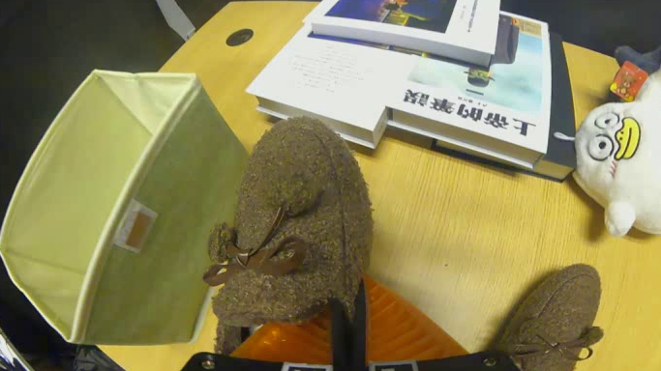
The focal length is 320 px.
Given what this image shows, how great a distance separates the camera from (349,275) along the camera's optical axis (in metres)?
0.12

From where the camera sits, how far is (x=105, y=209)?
35.4 cm

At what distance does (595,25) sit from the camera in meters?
0.34

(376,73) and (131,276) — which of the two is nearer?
(131,276)

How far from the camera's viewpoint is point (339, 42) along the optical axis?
0.35m

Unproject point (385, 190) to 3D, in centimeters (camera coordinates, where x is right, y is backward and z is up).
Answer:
(5.8, -33.4, -0.7)

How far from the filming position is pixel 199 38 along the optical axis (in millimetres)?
566

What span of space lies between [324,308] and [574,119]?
35.0 cm

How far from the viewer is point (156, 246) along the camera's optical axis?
222 mm

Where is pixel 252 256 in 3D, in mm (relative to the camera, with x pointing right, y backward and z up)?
(-31, -119, -32)

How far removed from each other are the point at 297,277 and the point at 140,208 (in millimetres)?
152

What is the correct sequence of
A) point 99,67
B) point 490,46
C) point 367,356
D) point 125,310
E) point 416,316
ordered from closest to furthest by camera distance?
point 367,356
point 416,316
point 125,310
point 490,46
point 99,67

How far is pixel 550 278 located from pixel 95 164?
0.51 m

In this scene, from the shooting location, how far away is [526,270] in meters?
0.26

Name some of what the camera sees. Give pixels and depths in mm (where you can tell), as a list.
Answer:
- brown shoe (293,219): 125 mm
- open box (109,210)

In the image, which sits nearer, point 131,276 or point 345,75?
point 131,276

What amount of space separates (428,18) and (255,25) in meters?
0.38

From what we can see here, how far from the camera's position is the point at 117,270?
0.18m
